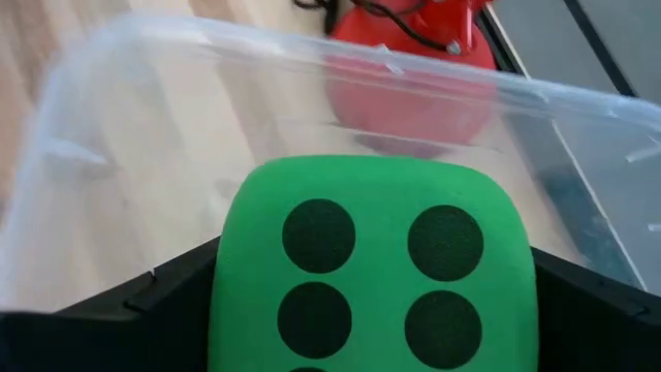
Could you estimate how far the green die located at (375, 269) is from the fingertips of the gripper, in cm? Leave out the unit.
3.9
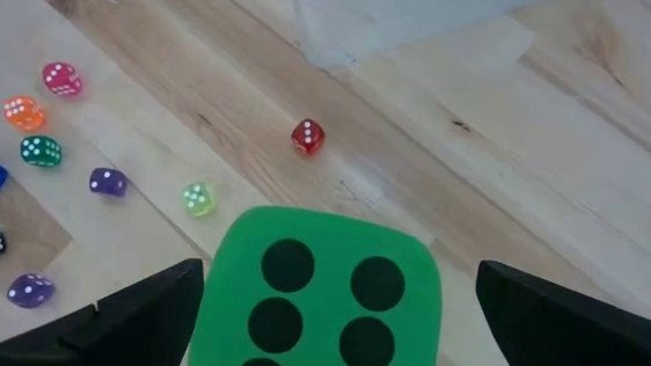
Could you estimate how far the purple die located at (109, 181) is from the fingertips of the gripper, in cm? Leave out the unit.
14.8
